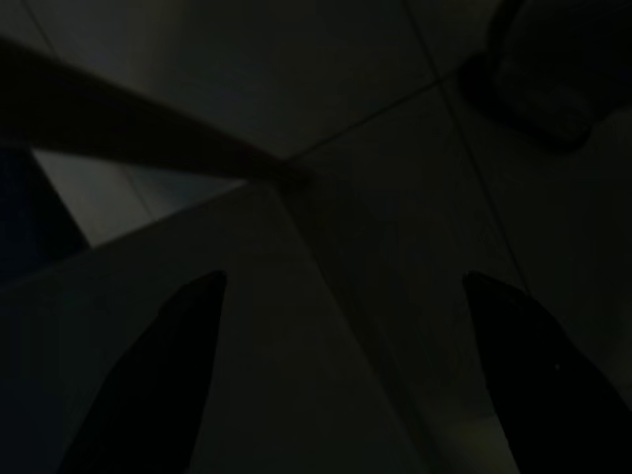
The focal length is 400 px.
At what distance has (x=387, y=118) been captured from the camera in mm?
589

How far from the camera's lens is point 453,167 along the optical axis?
58.5 cm

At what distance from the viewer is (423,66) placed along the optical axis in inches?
21.85

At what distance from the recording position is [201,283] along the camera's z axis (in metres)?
0.105

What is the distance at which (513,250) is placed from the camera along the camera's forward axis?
1.956 feet

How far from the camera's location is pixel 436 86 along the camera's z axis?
1.826ft

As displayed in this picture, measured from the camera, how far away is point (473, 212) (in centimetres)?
59.6

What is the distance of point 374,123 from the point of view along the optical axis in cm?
59.4
